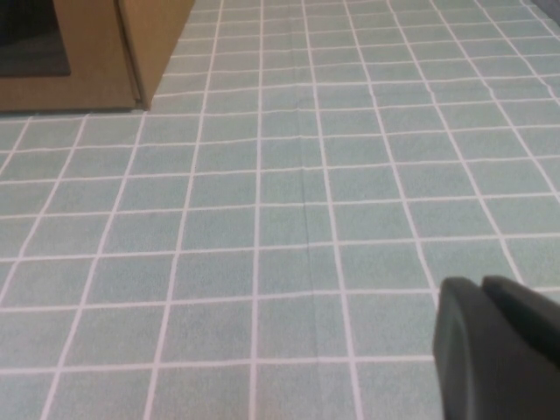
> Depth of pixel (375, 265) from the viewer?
12.0 inches or so.
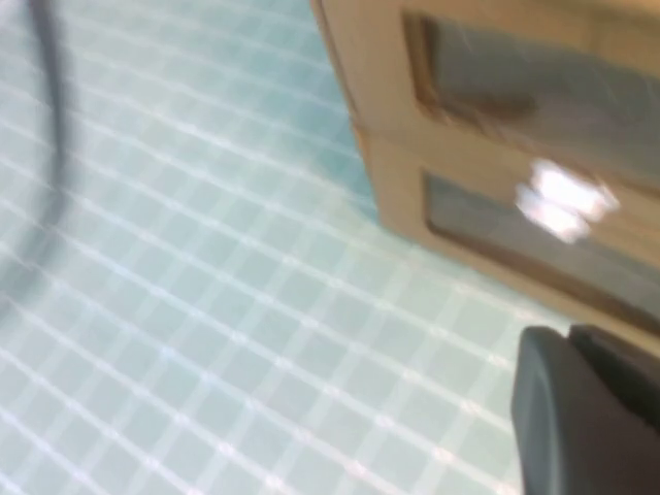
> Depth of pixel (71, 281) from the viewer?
23.4 inches or so.
